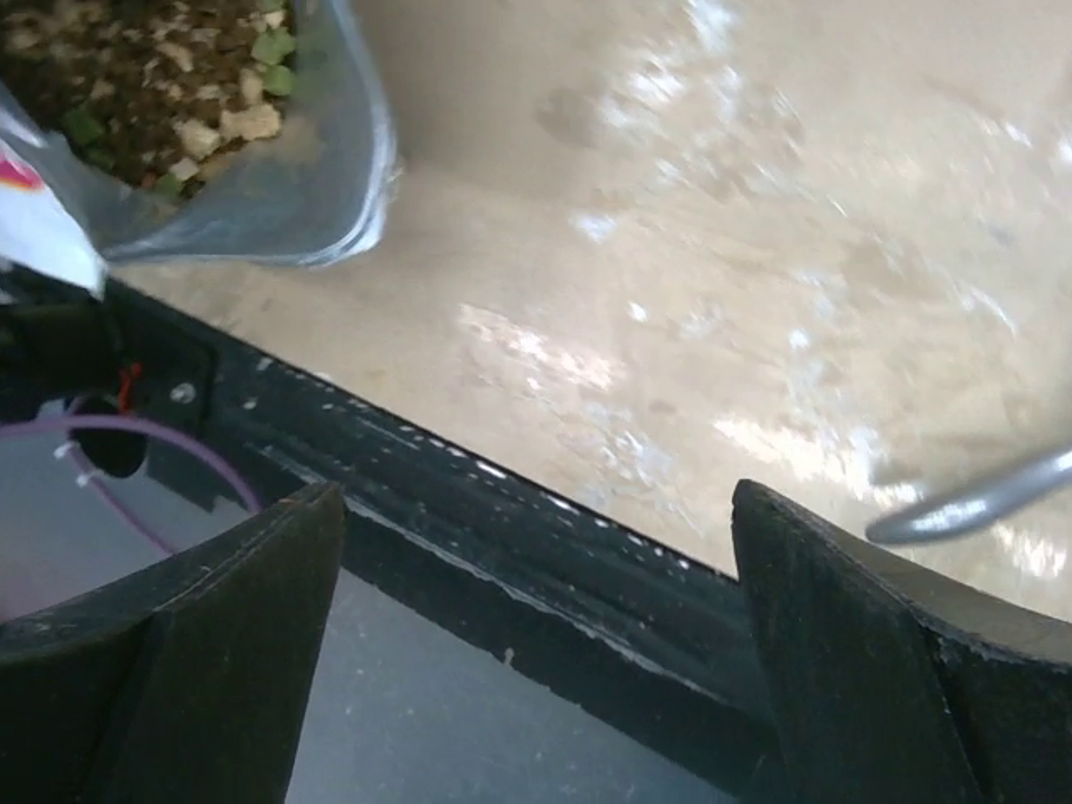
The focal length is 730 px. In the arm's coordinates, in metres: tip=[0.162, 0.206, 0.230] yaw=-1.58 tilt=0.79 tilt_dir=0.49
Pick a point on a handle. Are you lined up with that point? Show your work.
Handle: at (948, 515)
Going straight down, the gripper lands at: (737, 409)
Offset right in the picture ≈ 0.093 m
Offset up in the picture ≈ -0.041 m
Picture right, in the arm's axes = (cos(yaw), sin(yaw)) = (cos(-1.58), sin(-1.58)) = (-0.009, -1.000)
Picture up, in the arm's axes = (-sin(yaw), cos(yaw)) = (1.000, -0.009)
Move = offset right · picture right + offset up · picture up = 0.093 · (-0.009, -1.000) + (-0.041) · (1.000, -0.009) = (-0.042, -0.093) m
Target = tip + move = (0.162, 0.206) + (-0.042, -0.093) = (0.120, 0.113) m
Distance to move = √((-0.042)² + (-0.093)²) = 0.102 m
Lined up (within 0.02 m)? 0.102 ≥ 0.02, so no
